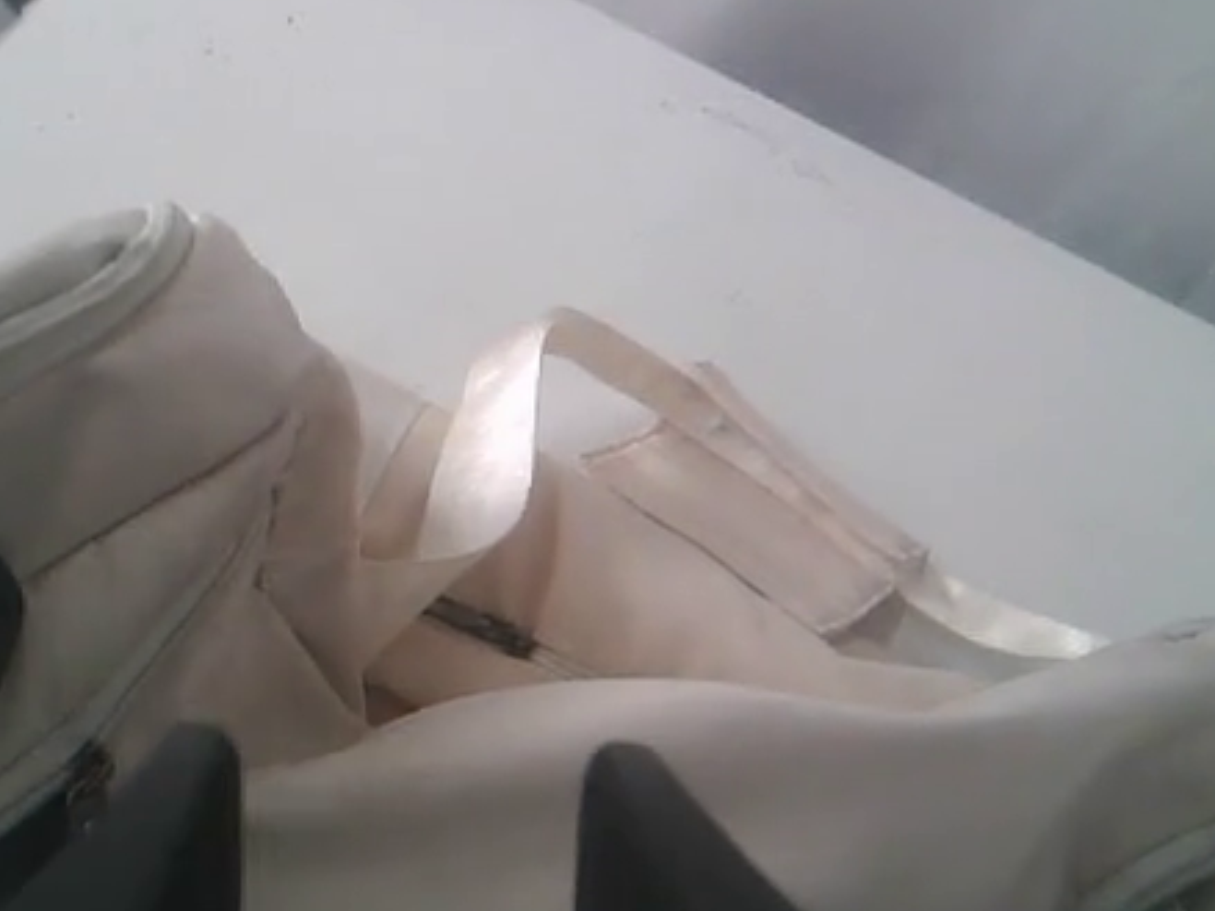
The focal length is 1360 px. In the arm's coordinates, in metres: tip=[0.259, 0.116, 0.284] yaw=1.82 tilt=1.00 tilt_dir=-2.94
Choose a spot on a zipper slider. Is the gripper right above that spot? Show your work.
Zipper slider: at (92, 765)
Where the gripper would land: below the picture
Gap right in the picture: about -0.055 m
Gap up in the picture: about 0.082 m
Picture right, in the arm's axes = (cos(yaw), sin(yaw)) = (cos(1.82), sin(1.82)) = (-0.247, 0.969)
Picture up, in the arm's axes = (-sin(yaw), cos(yaw)) = (-0.969, -0.247)
Move = gap right * picture right + gap up * picture up = -0.055 * (-0.247, 0.969) + 0.082 * (-0.969, -0.247) = (-0.066, -0.074) m
Target = tip + move = (0.259, 0.116) + (-0.066, -0.074) = (0.193, 0.042) m
Distance to move = sqrt((-0.066)^2 + (-0.074)^2) = 0.099 m
Lined up (within 0.02 m)? 0.099 >= 0.02, so no
